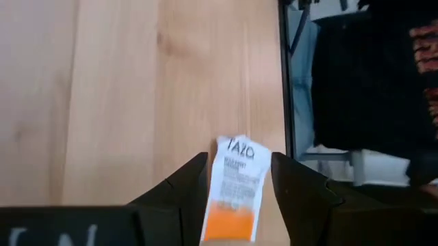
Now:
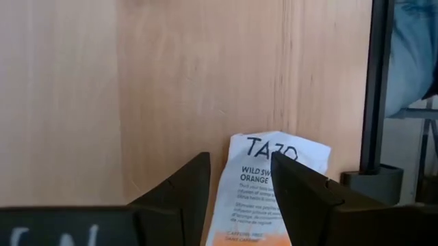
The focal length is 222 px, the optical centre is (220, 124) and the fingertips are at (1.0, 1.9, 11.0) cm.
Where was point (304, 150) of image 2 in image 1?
[257, 150]
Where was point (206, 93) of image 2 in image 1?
[202, 111]
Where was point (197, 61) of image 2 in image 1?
[197, 92]
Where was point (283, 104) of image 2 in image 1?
[243, 122]
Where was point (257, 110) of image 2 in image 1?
[229, 122]
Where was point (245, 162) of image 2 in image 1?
[226, 154]
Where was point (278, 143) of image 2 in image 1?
[244, 143]
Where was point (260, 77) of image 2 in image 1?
[230, 105]
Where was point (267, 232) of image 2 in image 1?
[241, 204]
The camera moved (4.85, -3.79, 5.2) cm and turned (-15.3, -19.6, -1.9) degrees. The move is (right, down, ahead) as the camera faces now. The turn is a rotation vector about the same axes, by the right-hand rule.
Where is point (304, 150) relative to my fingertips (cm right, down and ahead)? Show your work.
Match in image 1: (257, 150)
Lens distortion: small
Corrected for the turn = (257, 150) rotated by (15.3, 19.6, 1.9) degrees = (344, 92)
Shift in y = 92 − 150 = -58 px
Pixels from centre = 92 − 124 = -32 px
Depth = (focal length × move down − pixels from centre × move ahead) ÷ shift = (222 × (-3.79) − (-32) × 5.2) ÷ (-58) = (-841.38 − (-166.4)) ÷ (-58) = -674.98 ÷ (-58) = 11.6 cm
Right of the camera = (x − centre x) × depth ÷ focal length = (304 − 220) × 11.6 ÷ 222 = 4.4 cm
Down from the camera = (y − centre y) × depth ÷ focal length = (150 − 124) × 11.6 ÷ 222 = 1.4 cm
Offset = (right, down, depth) − fingertips = (4.4, 1.4, 11.6) − (1.0, 1.9, 11.0) = (3.4, -0.5, 0.6) cm
Between the fingers? maybe
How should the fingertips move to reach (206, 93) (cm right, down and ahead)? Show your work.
Match in image 1: (202, 111)
Lens distortion: small
Corrected for the turn = (202, 111) rotated by (15.3, 19.6, 1.9) degrees = (283, 48)
Shift in x = 283 − 206 = 77 px
Pixels from centre = 283 − 220 = 63 px
Depth = (focal length × move right − pixels from centre × move ahead) ÷ shift = (222 × 4.85 − 63 × 5.2) ÷ 77 = (1076.7 − 327.6) ÷ 77 = 749.1 ÷ 77 = 9.7 cm
Right of the camera = (x − centre x) × depth ÷ focal length = (206 − 220) × 9.7 ÷ 222 = -0.6 cm
Down from the camera = (y − centre y) × depth ÷ focal length = (93 − 124) × 9.7 ÷ 222 = -1.4 cm
Offset = (right, down, depth) − fingertips = (-0.6, -1.4, 9.7) − (1.0, 1.9, 11.0) = (-1.6, -3.3, -1.3) cm
Between the fingers? no
